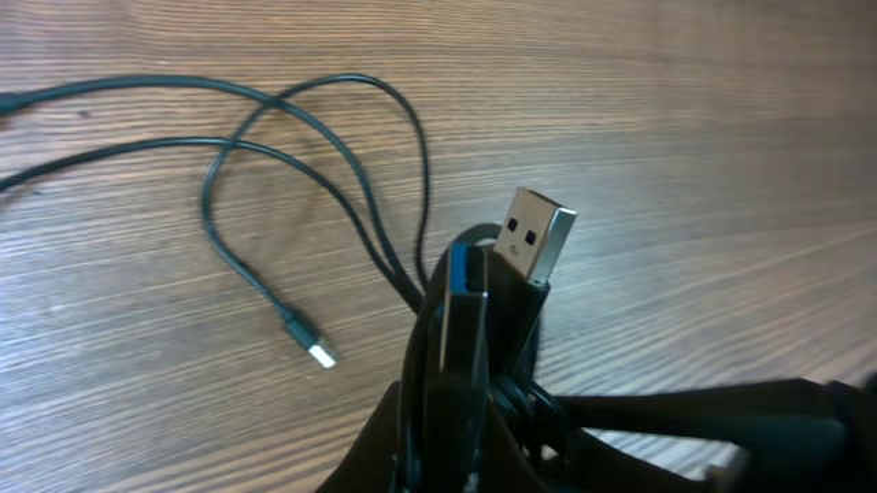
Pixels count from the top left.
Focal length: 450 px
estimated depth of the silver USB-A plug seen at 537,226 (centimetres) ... 12.8
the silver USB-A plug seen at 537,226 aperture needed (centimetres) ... 1.9
